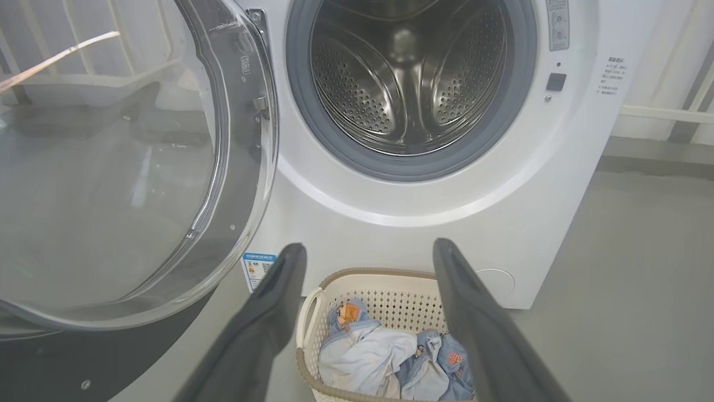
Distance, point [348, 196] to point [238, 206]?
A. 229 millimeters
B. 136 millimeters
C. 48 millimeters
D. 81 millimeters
A
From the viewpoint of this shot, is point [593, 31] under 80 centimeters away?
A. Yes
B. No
A
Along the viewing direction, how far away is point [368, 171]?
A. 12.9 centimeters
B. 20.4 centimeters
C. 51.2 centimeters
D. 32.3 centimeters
C
